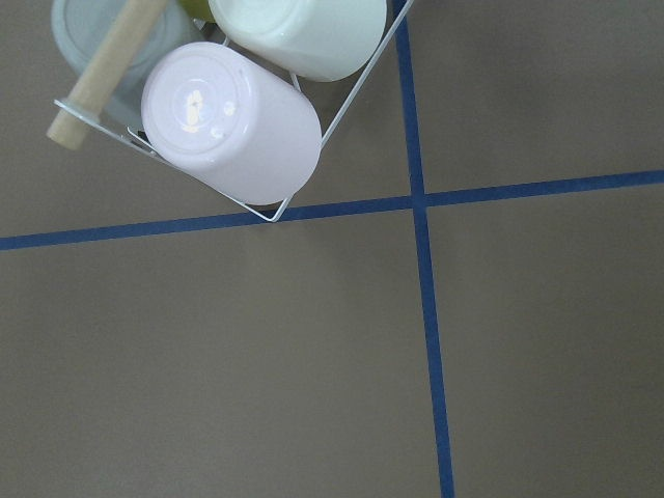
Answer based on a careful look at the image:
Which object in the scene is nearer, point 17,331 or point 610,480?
point 610,480

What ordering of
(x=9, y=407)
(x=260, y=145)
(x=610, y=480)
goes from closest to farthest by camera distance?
(x=260, y=145), (x=610, y=480), (x=9, y=407)

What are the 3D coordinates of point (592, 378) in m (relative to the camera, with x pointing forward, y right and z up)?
(0.356, 0.192, -0.093)

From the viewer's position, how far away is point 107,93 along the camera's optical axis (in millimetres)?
207

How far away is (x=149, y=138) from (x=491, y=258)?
255mm

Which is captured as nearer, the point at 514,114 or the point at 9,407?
the point at 514,114

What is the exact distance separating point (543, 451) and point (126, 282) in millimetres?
344

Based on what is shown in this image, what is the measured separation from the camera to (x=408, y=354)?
0.37m

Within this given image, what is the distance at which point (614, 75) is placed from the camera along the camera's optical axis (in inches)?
14.09

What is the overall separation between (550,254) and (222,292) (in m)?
0.25

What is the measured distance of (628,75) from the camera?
357 mm

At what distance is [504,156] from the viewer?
1.191 ft

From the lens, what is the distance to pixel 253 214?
1.234 ft

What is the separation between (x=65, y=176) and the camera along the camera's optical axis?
38.8 cm

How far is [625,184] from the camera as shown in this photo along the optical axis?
1.169 ft

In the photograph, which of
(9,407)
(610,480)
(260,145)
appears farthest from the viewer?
(9,407)

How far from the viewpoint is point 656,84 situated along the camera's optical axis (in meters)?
0.36

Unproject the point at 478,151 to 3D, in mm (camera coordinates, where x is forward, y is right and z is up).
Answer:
(364, 110, 75)

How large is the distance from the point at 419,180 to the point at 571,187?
11.2 centimetres

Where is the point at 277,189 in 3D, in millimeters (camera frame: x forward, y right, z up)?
(268, -31, 35)

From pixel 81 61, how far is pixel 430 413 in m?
0.32

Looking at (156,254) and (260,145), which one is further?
(156,254)

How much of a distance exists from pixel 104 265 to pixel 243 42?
0.24 metres
